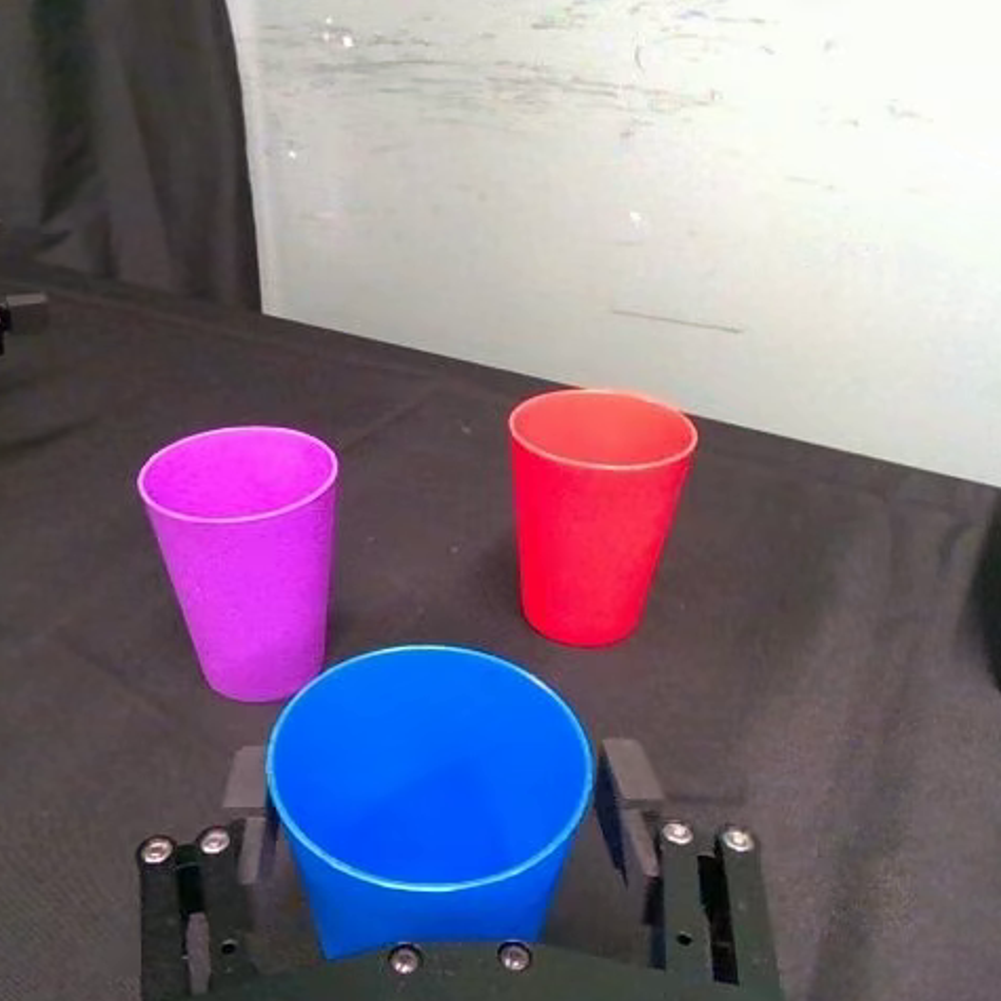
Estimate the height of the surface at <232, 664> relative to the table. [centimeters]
1.9 cm

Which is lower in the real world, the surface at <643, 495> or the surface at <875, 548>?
the surface at <875, 548>

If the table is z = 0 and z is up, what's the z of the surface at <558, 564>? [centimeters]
3.8 cm

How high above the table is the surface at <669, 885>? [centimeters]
9.1 cm

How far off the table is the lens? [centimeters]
20.7 cm

